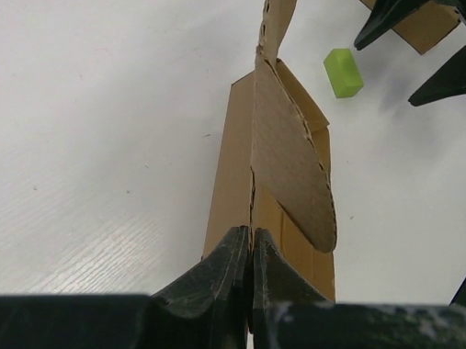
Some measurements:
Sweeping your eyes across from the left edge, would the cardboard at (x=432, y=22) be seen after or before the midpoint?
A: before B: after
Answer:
B
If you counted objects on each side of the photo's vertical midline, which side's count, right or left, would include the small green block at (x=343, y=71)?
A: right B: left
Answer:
A
